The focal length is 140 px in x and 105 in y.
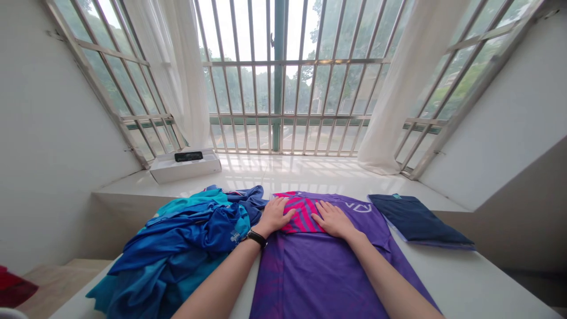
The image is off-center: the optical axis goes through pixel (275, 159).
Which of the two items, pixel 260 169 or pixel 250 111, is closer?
pixel 250 111

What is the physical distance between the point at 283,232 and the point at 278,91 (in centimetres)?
109.5

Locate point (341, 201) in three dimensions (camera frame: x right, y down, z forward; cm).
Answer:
(25.8, 22.1, 53.8)

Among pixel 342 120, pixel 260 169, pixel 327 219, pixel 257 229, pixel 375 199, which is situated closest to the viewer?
pixel 257 229

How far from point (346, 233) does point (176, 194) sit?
0.953 meters

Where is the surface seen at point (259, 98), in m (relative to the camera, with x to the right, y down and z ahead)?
(-0.131, -0.638, 1.092)

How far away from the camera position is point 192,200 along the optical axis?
45.9 centimetres

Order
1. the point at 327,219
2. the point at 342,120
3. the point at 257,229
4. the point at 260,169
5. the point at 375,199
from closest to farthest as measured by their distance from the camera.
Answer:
the point at 257,229 → the point at 327,219 → the point at 375,199 → the point at 342,120 → the point at 260,169

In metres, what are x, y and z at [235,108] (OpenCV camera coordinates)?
(-0.309, -0.512, 1.052)

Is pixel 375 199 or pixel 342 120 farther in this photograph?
pixel 342 120

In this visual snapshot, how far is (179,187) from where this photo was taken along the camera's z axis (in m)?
0.864

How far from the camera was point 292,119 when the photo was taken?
105.8 centimetres

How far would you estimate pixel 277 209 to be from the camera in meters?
0.438

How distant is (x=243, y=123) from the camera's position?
111.2 centimetres

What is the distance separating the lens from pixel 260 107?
44.79 inches

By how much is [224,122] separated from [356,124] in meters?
1.047

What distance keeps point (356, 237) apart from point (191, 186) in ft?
3.056

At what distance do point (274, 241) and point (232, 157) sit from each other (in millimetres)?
1057

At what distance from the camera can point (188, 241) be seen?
293 millimetres

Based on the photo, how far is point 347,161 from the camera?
110.3cm

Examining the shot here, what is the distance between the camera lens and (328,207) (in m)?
0.495

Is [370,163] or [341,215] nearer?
[341,215]

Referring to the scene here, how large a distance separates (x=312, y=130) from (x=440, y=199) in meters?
0.891
